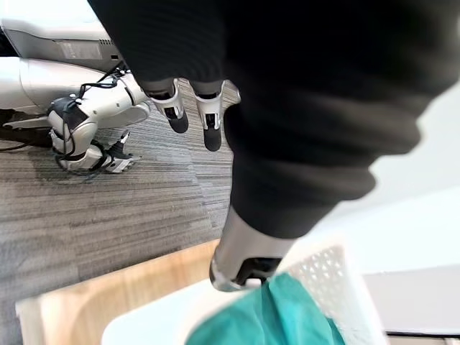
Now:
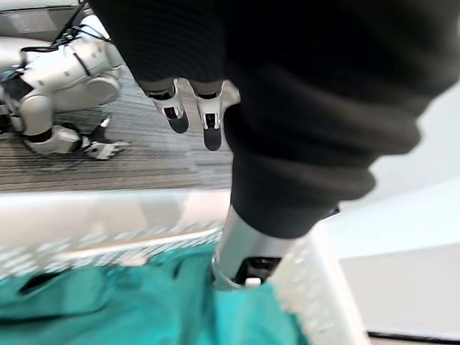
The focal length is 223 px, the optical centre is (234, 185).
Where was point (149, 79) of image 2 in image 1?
on the gripper
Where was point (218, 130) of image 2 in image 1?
on the gripper
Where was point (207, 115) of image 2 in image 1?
on the gripper
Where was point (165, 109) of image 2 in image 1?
on the gripper
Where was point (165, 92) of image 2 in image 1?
on the gripper
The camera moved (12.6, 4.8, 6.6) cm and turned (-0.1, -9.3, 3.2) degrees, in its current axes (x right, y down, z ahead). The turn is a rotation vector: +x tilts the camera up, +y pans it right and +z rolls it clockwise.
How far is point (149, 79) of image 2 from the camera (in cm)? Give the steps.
In image 1: it moves with the camera, so can't triangulate
Estimated depth ≈ 8.5 cm
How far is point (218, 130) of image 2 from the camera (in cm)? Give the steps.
In image 1: it moves with the camera, so can't triangulate
Estimated depth ≈ 17.0 cm
